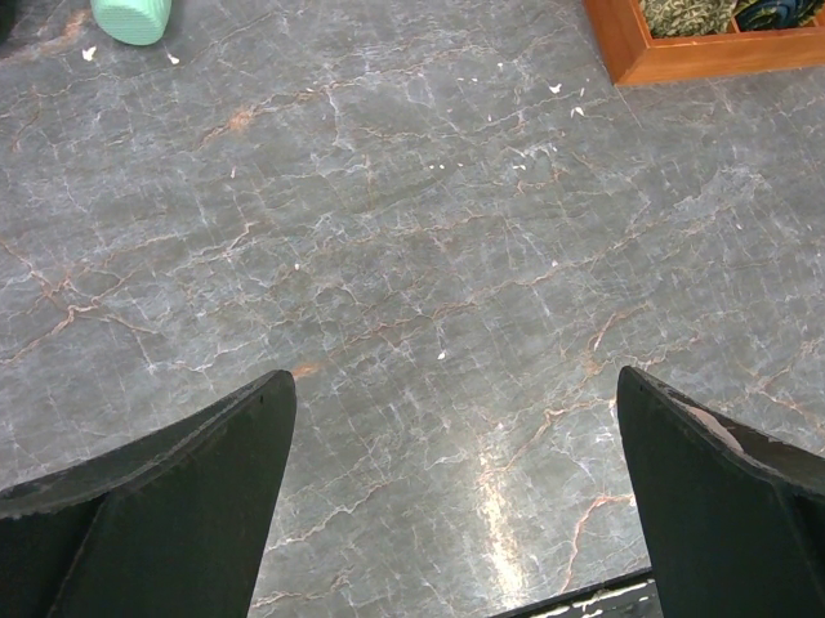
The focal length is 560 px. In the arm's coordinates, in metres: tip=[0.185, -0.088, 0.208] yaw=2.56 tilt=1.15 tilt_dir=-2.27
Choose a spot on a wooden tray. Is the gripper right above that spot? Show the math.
Wooden tray: pixel (643, 58)
Spot straight below the gripper: (376, 420)
Error right in the picture ≈ 0.185 m
Error up in the picture ≈ 0.261 m
Picture right, in the arm's axes = (cos(yaw), sin(yaw)) = (cos(2.56), sin(2.56)) = (-0.836, 0.549)
Picture up, in the arm's axes = (-sin(yaw), cos(yaw)) = (-0.549, -0.836)
Move = error right × picture right + error up × picture up = 0.185 × (-0.836, 0.549) + 0.261 × (-0.549, -0.836) = (-0.298, -0.117) m
New position = tip + move = (0.185, -0.088) + (-0.298, -0.117) = (-0.113, -0.205) m
Length of the move = √((-0.298)² + (-0.117)²) = 0.320 m
Lined up (within 0.02 m)? 0.320 ≥ 0.02, so no
